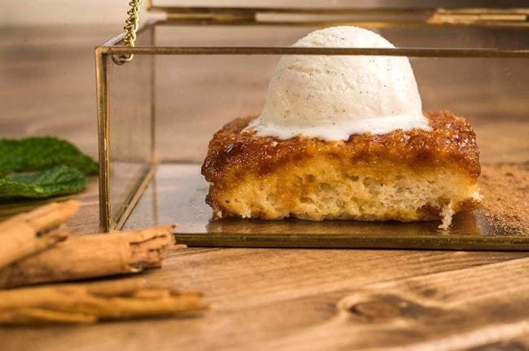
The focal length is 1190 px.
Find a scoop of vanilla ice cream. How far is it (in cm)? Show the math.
Location: (341, 91)
Endpoints: (266, 98), (416, 83)
Apparent span = sqrt((416 - 266)^2 + (98 - 83)^2) = 151 px
Real span ≈ 5.2 cm
Depth = focal length * real span / apparent span = 1190 * 5.2 / 151 = 41.0 cm
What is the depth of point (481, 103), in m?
0.53
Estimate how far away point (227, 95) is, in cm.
53.3
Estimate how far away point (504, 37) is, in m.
0.46
